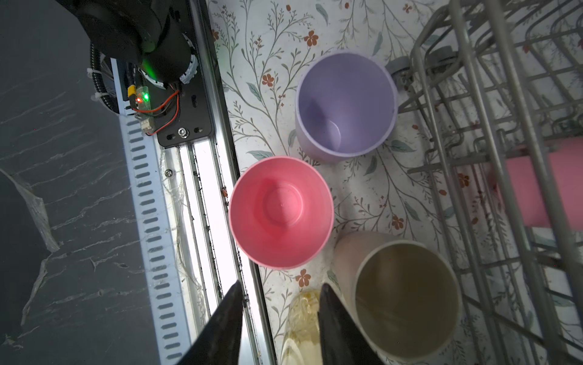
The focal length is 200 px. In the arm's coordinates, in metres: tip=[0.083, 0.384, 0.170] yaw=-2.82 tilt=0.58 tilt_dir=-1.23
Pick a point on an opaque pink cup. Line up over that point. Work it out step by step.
Opaque pink cup: pixel (280, 206)
Where the gripper would land: (279, 259)
Offset right in the picture ≈ 0.000 m
Offset up in the picture ≈ 0.037 m
Picture right, in the arm's axes = (cos(yaw), sin(yaw)) = (cos(-2.82), sin(-2.82)) = (-0.949, -0.316)
Picture up, in the arm's axes = (-sin(yaw), cos(yaw)) = (0.316, -0.949)
Move = offset right × picture right + offset up × picture up = 0.000 × (-0.949, -0.316) + 0.037 × (0.316, -0.949) = (0.012, -0.035) m
New position = tip + move = (0.083, 0.384) + (0.012, -0.035) = (0.095, 0.349) m
Distance to move = √(0.012² + (-0.035)²) = 0.037 m
Lined up before moving (within 0.02 m)? 0.037 ≥ 0.02, so no
